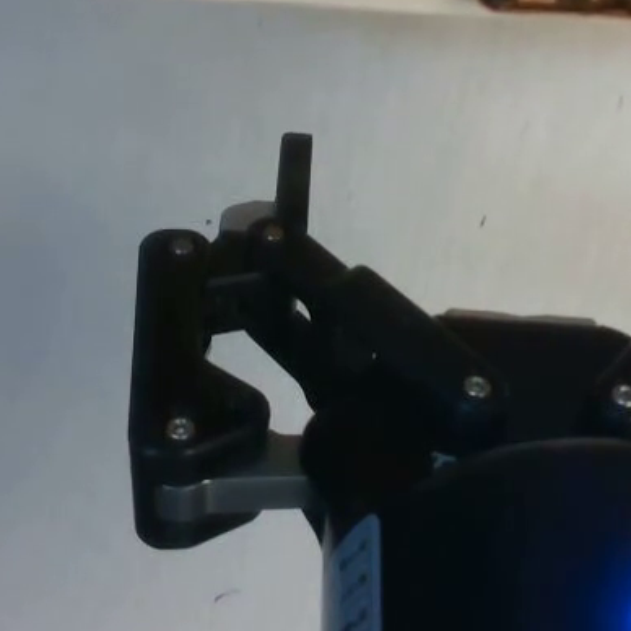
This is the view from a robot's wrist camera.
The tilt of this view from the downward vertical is 29°.
